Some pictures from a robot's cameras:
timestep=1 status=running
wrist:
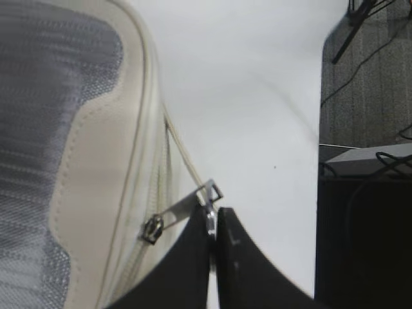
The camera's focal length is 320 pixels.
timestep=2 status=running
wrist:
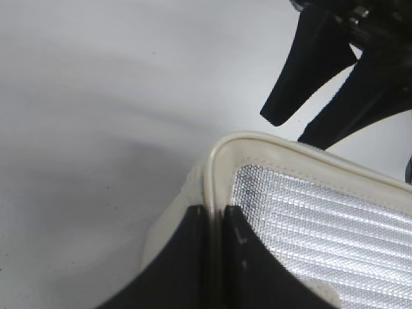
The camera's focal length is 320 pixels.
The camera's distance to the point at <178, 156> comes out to 27.0 cm.
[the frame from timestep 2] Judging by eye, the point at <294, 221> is 15.1 cm from the camera.
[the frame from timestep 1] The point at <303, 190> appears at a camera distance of 26.9 cm.
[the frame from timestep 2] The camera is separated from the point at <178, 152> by 27.1 cm.
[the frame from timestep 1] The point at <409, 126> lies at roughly 132.1 cm from the camera.
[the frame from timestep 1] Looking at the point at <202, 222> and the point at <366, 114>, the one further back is the point at <366, 114>.
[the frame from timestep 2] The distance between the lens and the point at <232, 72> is 31.6 cm.
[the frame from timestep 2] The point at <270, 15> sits 35.8 cm from the camera.
